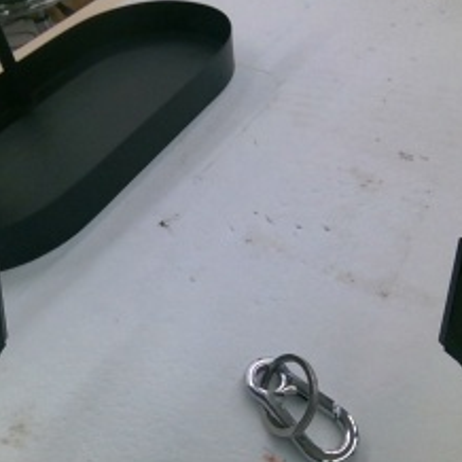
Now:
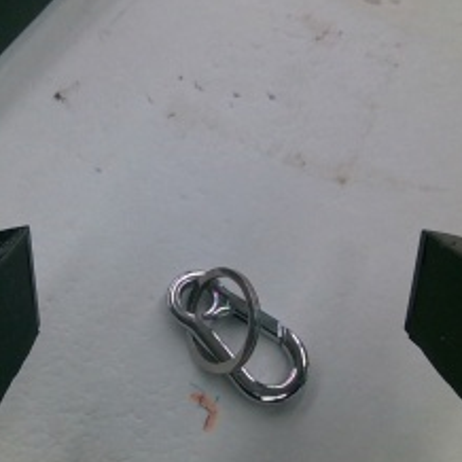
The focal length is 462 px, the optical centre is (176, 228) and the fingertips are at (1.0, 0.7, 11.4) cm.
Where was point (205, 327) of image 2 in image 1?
[275, 401]
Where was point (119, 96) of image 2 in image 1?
[209, 225]
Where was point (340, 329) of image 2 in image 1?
[385, 412]
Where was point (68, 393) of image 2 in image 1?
[167, 447]
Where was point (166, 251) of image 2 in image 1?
[244, 342]
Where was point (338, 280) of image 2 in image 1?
[382, 372]
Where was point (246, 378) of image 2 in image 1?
[308, 443]
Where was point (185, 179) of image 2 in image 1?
[259, 288]
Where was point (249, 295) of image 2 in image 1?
[310, 377]
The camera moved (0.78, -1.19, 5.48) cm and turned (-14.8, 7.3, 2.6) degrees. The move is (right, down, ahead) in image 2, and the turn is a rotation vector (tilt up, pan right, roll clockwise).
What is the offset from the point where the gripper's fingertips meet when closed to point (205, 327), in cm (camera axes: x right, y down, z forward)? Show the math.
Same point in image 1: (275, 401)
Lens distortion: small
Corrected for the turn = (275, 401) rotated by (14.8, -7.3, -2.6) degrees = (215, 269)
Shift in y = 269 - 327 = -58 px
Pixels from centre = 269 - 228 = 41 px
Depth = (focal length * move down - pixels from centre * move ahead) / shift = (462 * (-1.19) - 41 * 5.48) / (-58) = (-549.78 - 224.68) / (-58) = -774.46 / (-58) = 13.4 cm
Right of the camera = (x - centre x) * depth / focal length = (205 - 176) * 13.4 / 462 = 0.8 cm
Down from the camera = (y - centre y) * depth / focal length = (327 - 228) * 13.4 / 462 = 2.9 cm
Offset = (right, down, depth) - fingertips = (0.8, 2.9, 13.4) - (1.0, 0.7, 11.4) = (-0.2, 2.2, 2.0) cm
Between the fingers? no
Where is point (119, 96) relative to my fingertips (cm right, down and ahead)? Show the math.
Same point in image 1: (209, 225)
Lens distortion: small
Corrected for the turn = (209, 225) rotated by (14.8, -7.3, -2.6) degrees = (147, 102)
Shift in x = 147 - 119 = 28 px
Pixels from centre = 147 - 176 = -29 px
Depth = (focal length * move right - pixels from centre * move ahead) / shift = (462 * 0.78 - (-29) * 5.48) / 28 = (360.36 - (-158.92)) / 28 = 519.28 / 28 = 18.5 cm
Right of the camera = (x - centre x) * depth / focal length = (119 - 176) * 18.5 / 462 = -2.3 cm
Down from the camera = (y - centre y) * depth / focal length = (96 - 228) * 18.5 / 462 = -5.3 cm
Offset = (right, down, depth) - fingertips = (-2.3, -5.3, 18.5) - (1.0, 0.7, 11.4) = (-3.3, -6.0, 7.1) cm
Between the fingers? no
